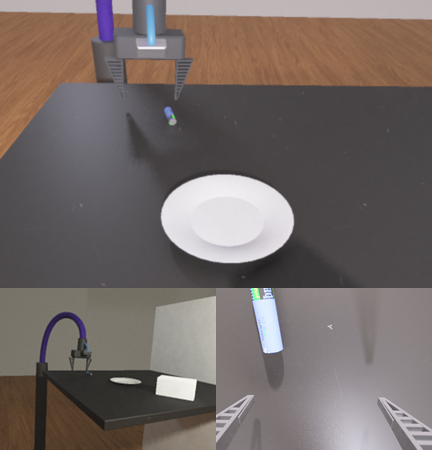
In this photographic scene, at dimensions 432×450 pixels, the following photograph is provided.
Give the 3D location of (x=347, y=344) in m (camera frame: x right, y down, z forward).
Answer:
(0.018, -0.020, 0.134)

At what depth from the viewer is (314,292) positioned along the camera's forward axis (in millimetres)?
118

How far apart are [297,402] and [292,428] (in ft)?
0.10

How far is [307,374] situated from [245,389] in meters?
0.06

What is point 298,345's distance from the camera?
5.15 inches

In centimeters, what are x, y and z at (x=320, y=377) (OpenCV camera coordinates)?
(-0.3, 0.8, 14.3)

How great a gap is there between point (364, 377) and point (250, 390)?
3.87 inches

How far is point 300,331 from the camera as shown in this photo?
0.13 meters

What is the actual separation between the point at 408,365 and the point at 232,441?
0.18m

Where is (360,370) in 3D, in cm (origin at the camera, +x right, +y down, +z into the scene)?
(3.1, 0.1, 14.4)

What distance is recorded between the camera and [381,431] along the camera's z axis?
17.1 centimetres

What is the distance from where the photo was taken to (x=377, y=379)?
14.8cm

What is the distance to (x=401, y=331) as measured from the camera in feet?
0.44

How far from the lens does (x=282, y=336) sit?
12.7cm

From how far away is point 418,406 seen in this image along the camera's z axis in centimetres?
16.3

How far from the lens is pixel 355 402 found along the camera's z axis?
15.5 centimetres
